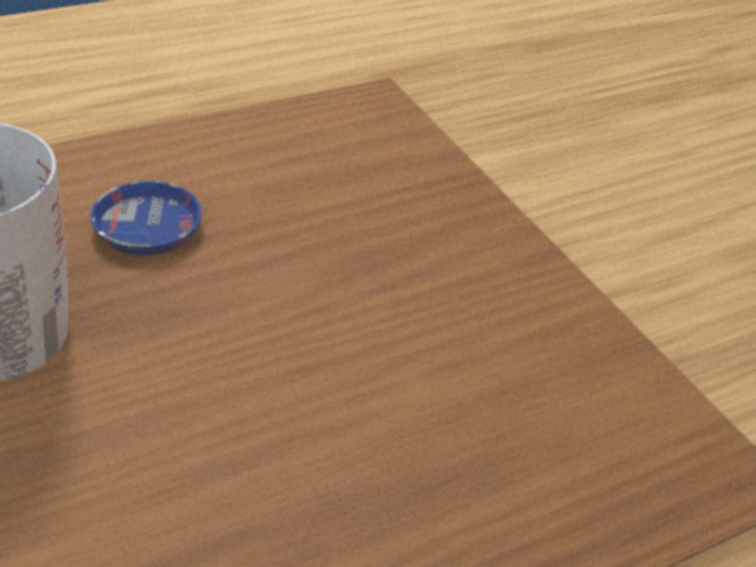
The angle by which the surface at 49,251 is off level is 88°.
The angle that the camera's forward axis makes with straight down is 49°.
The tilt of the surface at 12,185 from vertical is 2°.
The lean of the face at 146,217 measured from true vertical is 90°.
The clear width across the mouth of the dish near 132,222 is 0.052 m.
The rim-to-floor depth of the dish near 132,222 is 0.007 m.
